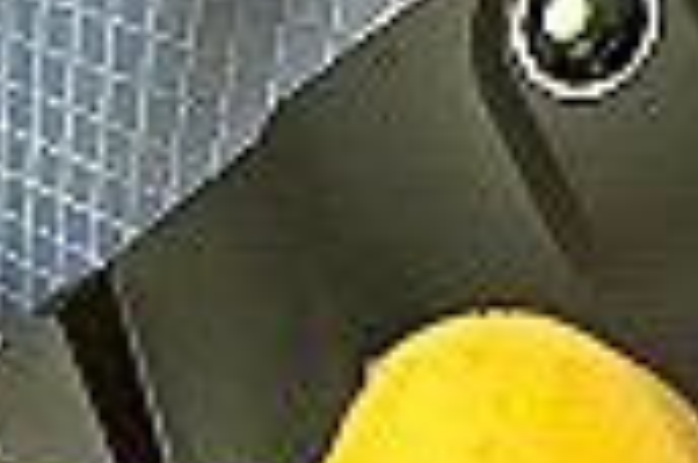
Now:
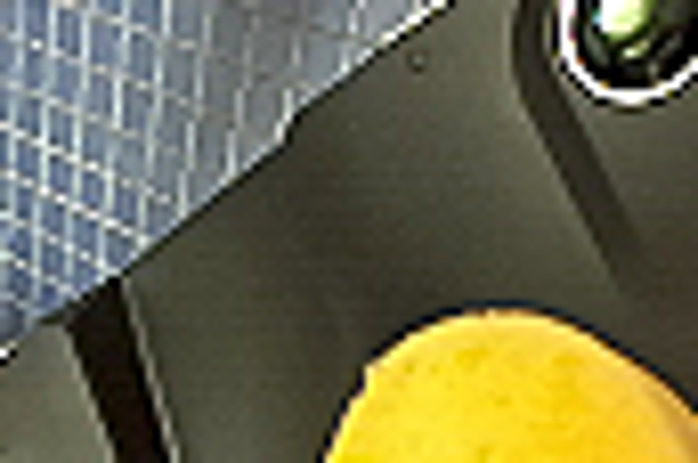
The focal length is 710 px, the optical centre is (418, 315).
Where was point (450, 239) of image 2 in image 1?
[418, 229]
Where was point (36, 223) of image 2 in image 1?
[26, 215]
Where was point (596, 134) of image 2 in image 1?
[548, 129]
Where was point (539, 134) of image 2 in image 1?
[499, 128]
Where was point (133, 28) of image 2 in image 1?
[121, 25]
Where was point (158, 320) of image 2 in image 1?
[148, 312]
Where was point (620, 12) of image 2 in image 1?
[564, 17]
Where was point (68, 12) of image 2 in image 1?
[62, 11]
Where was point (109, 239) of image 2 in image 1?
[99, 231]
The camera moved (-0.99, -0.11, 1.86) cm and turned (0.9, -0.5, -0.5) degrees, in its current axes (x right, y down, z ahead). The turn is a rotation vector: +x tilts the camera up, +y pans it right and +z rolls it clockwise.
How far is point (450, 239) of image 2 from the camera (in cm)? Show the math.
Match in image 1: (418, 229)
Lens distortion: small
Corrected for the turn = (418, 229) rotated by (-0.9, 0.5, 0.5) degrees = (425, 240)
Parallax in x = 425 − 450 = -25 px
Pixels from centre = 425 − 418 = 7 px
Depth = (focal length × move right − pixels from centre × move ahead) ÷ parallax = (710 × (-0.99) − 7 × 1.86) ÷ (-25) = (-702.9 − 13.02) ÷ (-25) = -715.92 ÷ (-25) = 28.6 cm
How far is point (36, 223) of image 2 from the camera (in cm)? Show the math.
Match in image 1: (26, 215)
Lens distortion: small
Corrected for the turn = (26, 215) rotated by (-0.9, 0.5, 0.5) degrees = (36, 223)
Parallax in x = 36 − 36 = 0 px, too small to triangulate
Estimated depth ≈ 84.1 cm
